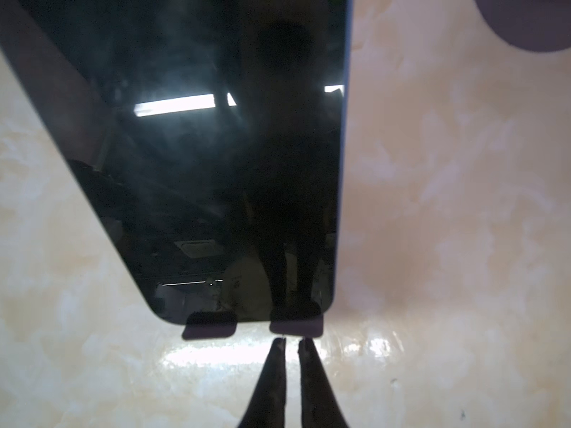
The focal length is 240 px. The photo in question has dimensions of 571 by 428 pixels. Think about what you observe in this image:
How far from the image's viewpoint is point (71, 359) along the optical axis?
0.13 metres

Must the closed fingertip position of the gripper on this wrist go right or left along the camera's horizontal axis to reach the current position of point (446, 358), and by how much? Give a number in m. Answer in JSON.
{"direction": "right", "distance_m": 0.080}

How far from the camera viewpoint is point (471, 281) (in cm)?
11.5

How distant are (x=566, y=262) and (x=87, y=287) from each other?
0.24 metres

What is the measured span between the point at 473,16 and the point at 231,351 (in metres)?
0.19

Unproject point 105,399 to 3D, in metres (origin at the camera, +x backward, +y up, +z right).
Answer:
(-0.132, -0.094, -0.097)

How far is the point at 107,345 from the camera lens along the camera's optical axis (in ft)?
0.42

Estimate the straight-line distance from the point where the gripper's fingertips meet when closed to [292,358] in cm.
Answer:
3.4

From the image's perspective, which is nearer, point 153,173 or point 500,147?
point 153,173

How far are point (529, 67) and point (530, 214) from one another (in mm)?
63

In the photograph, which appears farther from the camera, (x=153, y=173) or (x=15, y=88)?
(x=15, y=88)

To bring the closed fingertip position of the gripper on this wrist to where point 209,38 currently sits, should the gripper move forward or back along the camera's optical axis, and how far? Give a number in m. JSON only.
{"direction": "back", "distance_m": 0.043}

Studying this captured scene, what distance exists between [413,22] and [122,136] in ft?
0.41

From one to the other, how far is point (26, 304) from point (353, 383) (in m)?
0.18

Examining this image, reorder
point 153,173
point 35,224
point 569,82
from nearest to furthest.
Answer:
point 153,173 → point 569,82 → point 35,224

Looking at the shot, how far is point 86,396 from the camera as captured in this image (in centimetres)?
13.2

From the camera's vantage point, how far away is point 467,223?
0.11 meters

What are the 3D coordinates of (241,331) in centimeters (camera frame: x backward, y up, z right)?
(-12.4, -5.7, -2.3)

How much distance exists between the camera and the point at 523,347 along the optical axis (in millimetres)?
116

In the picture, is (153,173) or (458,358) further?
(458,358)

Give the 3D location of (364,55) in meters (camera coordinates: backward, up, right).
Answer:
(-0.111, 0.069, 0.037)

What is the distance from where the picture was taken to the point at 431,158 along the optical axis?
11.2 cm

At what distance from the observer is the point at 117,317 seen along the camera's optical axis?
128 mm

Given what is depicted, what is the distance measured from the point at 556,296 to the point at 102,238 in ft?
0.74

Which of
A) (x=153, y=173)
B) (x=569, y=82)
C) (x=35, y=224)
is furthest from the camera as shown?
(x=35, y=224)

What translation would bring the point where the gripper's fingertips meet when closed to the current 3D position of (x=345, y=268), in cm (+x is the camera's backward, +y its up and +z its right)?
(-2.4, 2.5, 2.9)

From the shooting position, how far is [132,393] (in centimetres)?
13.1
